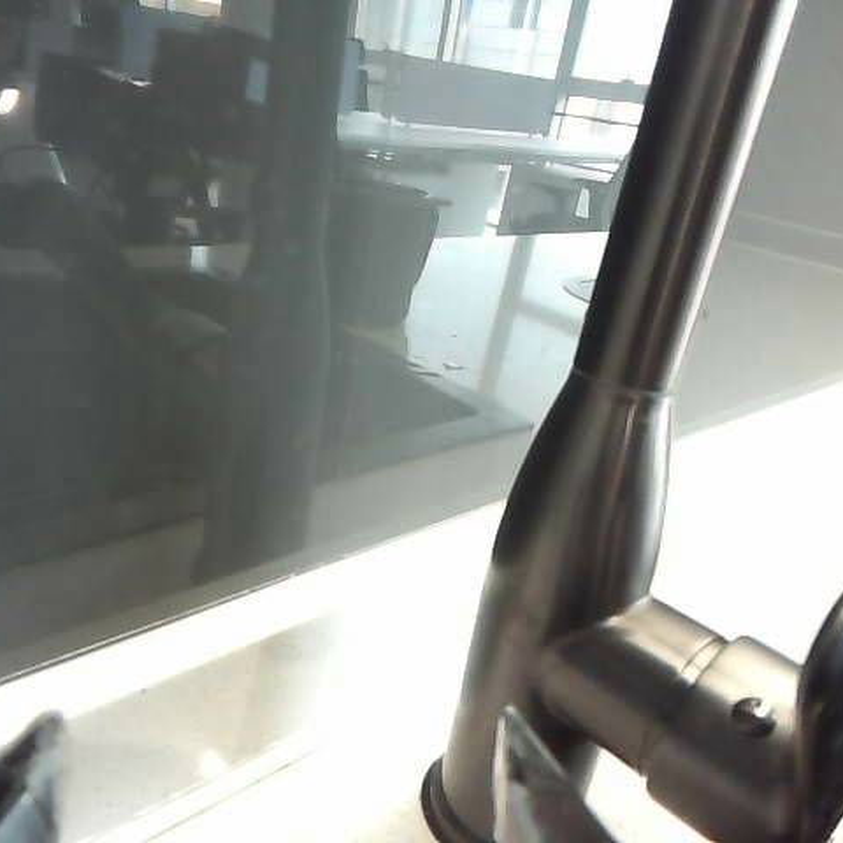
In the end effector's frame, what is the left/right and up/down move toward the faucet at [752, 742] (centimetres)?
Move 8.7 cm right and 5.3 cm down.
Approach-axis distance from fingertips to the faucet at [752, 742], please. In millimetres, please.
Something like 45 mm.
